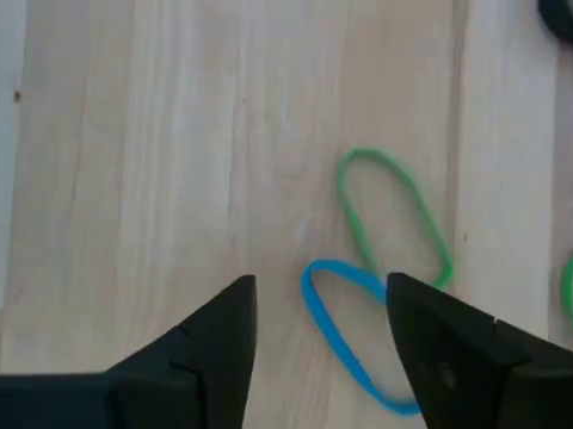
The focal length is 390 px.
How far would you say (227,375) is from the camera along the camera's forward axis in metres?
0.07

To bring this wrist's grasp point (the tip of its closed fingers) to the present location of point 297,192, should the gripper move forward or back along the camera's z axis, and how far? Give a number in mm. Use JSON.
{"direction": "forward", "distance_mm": 55}

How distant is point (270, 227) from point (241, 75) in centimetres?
6.6

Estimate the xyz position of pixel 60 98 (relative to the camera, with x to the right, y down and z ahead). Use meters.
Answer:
(-0.096, -0.050, 0.163)

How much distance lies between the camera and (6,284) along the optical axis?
0.522ft

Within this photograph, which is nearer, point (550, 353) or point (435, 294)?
point (550, 353)

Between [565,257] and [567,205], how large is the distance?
2.3 centimetres

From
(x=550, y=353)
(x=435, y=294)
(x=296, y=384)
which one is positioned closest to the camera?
(x=550, y=353)

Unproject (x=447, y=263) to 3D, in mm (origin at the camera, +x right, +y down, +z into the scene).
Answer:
(68, 21, 163)

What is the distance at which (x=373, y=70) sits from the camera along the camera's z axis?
6.59 inches

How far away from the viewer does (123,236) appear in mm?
161

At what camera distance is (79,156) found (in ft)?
0.53

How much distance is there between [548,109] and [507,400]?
156 millimetres

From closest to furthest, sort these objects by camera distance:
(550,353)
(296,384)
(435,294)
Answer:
1. (550,353)
2. (435,294)
3. (296,384)

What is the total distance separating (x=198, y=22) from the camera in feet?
0.55

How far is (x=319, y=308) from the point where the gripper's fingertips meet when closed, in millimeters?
55

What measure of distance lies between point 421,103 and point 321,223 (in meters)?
0.07

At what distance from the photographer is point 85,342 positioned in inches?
6.25

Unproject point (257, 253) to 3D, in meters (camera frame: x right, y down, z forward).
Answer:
(-0.012, 0.016, 0.162)

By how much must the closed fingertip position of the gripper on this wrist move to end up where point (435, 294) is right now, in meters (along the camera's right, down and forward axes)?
(0.025, -0.002, -0.021)

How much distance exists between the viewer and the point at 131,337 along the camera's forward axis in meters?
0.16

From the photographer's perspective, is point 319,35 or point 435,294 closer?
point 435,294

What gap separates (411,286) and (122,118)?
5.32 inches

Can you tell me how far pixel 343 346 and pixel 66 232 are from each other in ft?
0.41

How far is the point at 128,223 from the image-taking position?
0.530 ft

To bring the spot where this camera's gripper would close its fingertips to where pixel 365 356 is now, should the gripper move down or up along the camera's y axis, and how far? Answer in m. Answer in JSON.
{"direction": "down", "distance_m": 0.040}

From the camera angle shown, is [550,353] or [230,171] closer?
[550,353]
